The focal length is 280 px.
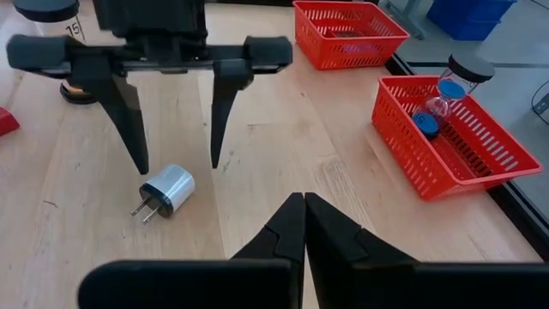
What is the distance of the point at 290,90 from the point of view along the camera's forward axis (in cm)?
37.1

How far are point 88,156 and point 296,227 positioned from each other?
0.850 ft

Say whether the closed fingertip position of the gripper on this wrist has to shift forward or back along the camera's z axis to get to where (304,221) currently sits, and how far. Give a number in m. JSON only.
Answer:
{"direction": "back", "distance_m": 0.029}

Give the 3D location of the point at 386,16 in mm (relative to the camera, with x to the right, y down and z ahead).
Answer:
(177, -227, 446)

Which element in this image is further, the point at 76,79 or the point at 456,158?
the point at 456,158

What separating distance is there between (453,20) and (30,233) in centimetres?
314.8

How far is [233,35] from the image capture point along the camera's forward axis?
43.5 cm

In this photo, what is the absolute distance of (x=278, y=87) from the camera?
37.1cm

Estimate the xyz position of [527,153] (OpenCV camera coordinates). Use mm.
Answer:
(248, -4, 273)

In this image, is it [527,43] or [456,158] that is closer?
[456,158]

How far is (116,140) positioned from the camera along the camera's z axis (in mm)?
275

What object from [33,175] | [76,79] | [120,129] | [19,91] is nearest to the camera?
[76,79]

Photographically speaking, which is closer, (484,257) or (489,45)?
(484,257)

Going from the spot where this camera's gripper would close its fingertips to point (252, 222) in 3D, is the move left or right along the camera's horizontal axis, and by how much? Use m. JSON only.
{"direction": "left", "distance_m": 0.032}

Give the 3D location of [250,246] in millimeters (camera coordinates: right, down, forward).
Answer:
(-6, 21, 64)

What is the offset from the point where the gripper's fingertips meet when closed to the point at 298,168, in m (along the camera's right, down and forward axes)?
(0.012, -0.006, 0.180)

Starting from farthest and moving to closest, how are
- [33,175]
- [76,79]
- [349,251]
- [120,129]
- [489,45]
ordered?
[489,45] > [33,175] > [120,129] > [76,79] > [349,251]

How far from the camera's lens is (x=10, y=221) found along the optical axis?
0.211 m

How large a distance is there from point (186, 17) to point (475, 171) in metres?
0.339

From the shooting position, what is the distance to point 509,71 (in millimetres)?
2267

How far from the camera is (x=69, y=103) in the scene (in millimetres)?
295

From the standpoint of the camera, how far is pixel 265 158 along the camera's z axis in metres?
0.290

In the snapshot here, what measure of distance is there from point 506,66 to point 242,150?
2941 millimetres

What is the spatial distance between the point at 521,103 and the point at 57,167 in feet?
8.671

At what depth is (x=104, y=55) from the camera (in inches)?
7.15

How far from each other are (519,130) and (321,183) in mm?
2134

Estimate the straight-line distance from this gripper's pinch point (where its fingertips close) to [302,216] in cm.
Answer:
2.7
